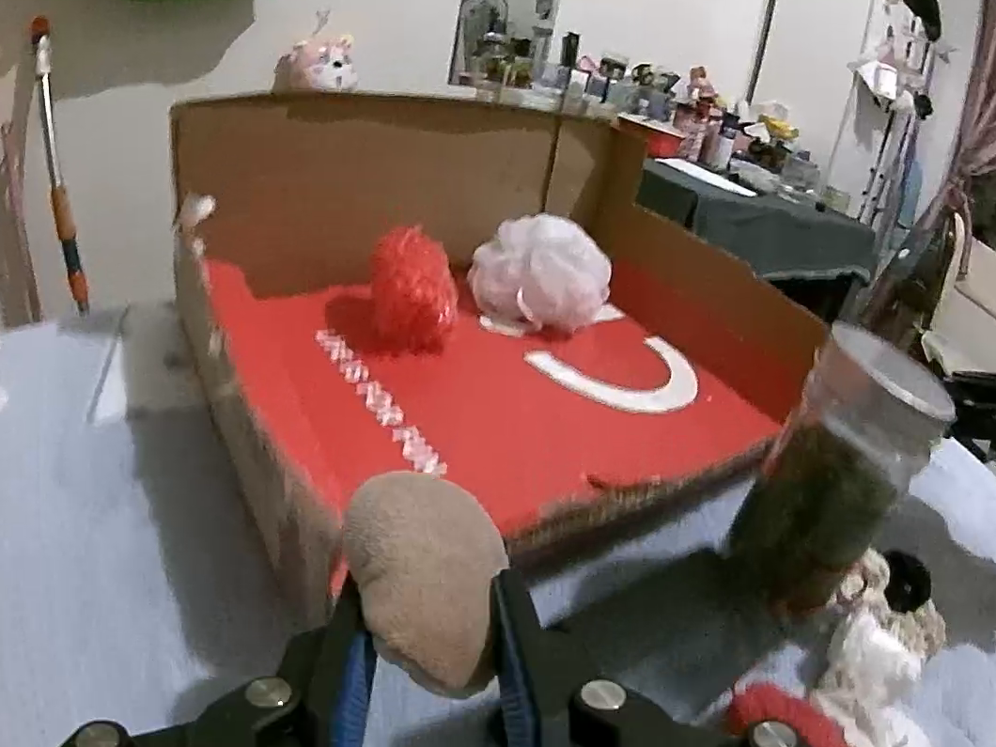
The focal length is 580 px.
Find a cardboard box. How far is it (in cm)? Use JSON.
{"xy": [570, 435], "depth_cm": 29.3}
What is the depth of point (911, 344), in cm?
180.9
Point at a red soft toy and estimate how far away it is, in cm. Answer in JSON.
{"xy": [413, 295], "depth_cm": 30.8}
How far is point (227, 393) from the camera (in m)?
0.202
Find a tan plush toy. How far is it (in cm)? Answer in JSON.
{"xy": [424, 550], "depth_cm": 11.0}
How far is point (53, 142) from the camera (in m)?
0.748
